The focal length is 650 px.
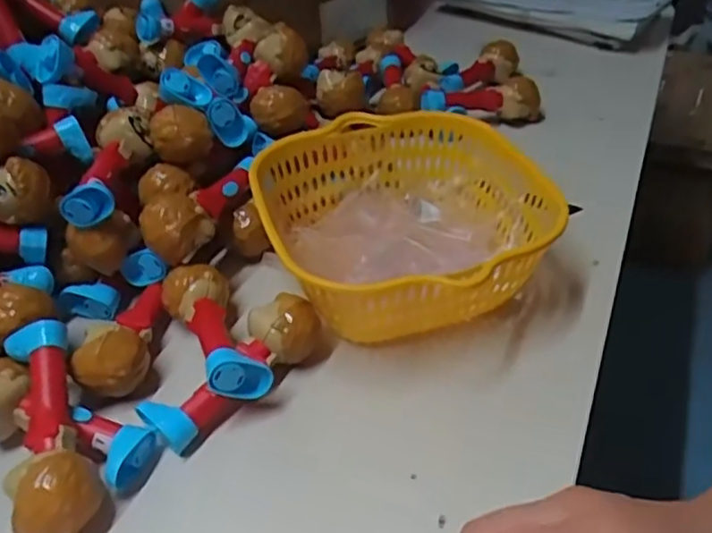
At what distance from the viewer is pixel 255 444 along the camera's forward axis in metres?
0.400

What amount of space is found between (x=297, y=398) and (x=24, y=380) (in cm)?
16.3

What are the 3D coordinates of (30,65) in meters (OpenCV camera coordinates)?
(-0.251, -0.155, 0.503)

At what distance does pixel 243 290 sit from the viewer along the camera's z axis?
491mm

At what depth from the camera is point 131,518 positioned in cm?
36.0

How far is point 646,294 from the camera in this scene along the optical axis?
160.4 cm

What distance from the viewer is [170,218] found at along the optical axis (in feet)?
1.410

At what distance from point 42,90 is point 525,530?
0.444m

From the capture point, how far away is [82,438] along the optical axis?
1.226ft

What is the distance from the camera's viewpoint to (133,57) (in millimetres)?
571

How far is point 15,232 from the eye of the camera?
0.442 metres

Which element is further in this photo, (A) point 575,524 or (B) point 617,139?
(B) point 617,139

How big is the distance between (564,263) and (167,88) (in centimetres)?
32.6

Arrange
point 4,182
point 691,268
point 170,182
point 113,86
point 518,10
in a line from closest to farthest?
1. point 4,182
2. point 170,182
3. point 113,86
4. point 518,10
5. point 691,268

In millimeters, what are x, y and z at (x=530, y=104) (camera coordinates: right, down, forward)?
(180, -167, 670)

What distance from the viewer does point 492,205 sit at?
1.661 feet

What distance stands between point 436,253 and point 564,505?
0.718 ft

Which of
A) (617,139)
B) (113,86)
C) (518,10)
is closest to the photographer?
(113,86)

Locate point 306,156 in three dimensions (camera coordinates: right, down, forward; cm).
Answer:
(-3.9, -8.7, 51.5)

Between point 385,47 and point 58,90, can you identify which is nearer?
point 58,90

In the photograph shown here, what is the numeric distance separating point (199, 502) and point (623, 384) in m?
1.587

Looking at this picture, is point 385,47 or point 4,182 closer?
point 4,182

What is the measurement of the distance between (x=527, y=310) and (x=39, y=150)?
37.3 cm
